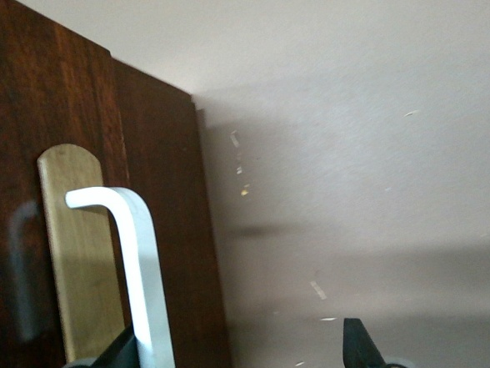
Measured from the camera, the white handle is 12.7 cm away.
The side offset from the fingertips to the white handle works out to 4.4 cm to the left.
In the tool frame, the white handle's up/down displacement from the approach line is 6.2 cm up.
